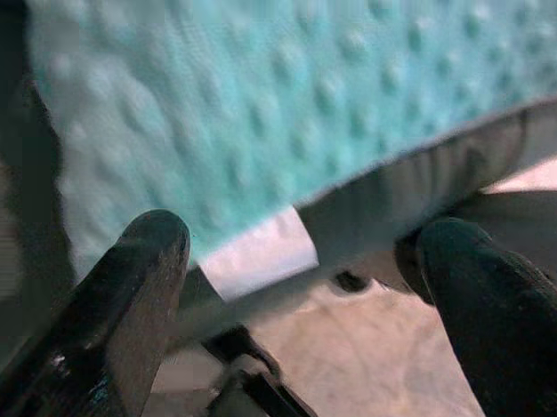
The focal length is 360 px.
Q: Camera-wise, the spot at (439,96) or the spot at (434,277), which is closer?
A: spot at (434,277)
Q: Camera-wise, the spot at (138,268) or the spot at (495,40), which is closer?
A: spot at (138,268)
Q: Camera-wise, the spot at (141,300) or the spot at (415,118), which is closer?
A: spot at (141,300)
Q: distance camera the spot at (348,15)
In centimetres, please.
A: 11.9
